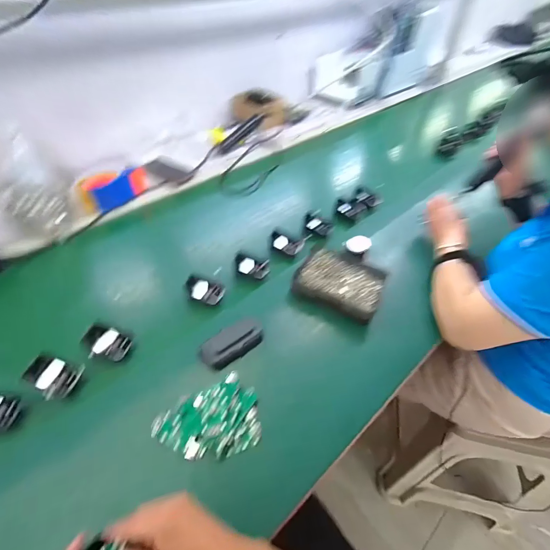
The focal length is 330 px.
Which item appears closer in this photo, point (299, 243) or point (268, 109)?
point (299, 243)

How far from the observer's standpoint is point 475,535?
0.972 metres

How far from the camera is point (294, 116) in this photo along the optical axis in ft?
3.846

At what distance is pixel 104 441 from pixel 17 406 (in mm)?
138

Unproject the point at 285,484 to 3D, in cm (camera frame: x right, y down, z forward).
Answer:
(2.4, 47.3, 73.8)

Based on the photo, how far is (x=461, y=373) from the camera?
674mm

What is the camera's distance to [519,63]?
0.547 metres

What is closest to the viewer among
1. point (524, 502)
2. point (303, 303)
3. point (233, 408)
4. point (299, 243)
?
point (233, 408)

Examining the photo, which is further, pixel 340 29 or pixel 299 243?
pixel 340 29

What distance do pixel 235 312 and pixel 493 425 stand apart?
0.562m

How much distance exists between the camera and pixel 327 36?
1243mm

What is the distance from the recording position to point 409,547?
1.017 meters

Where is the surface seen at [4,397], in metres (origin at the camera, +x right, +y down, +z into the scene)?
(-0.383, 0.174, 0.464)

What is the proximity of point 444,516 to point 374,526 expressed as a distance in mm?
220

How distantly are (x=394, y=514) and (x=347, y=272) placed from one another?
902 mm

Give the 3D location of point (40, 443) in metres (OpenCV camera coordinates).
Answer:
(-0.353, 0.253, 0.492)

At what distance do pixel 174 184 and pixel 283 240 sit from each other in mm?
381

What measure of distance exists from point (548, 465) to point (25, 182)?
127.7 centimetres

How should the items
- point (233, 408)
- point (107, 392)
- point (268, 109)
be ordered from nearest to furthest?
point (233, 408), point (107, 392), point (268, 109)

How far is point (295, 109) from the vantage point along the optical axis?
1183mm

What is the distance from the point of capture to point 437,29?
1.495 meters

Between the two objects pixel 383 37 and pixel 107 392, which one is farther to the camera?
pixel 383 37

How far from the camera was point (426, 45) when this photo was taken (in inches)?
60.37
